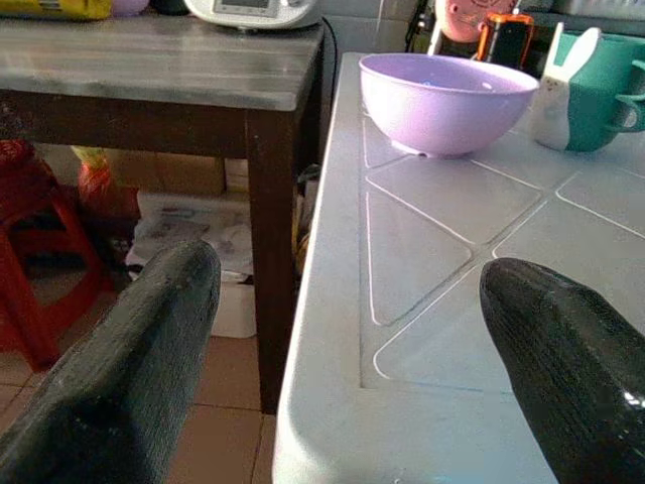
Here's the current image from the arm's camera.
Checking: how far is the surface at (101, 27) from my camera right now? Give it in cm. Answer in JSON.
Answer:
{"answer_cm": 73.2}
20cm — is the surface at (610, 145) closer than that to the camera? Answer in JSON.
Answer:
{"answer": false}
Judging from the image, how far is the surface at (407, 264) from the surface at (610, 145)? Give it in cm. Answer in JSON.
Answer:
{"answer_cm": 31.2}
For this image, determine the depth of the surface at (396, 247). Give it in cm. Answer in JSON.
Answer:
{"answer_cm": 21.8}
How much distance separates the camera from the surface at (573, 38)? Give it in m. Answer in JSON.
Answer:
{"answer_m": 0.330}
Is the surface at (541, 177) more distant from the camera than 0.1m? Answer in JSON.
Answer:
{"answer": true}
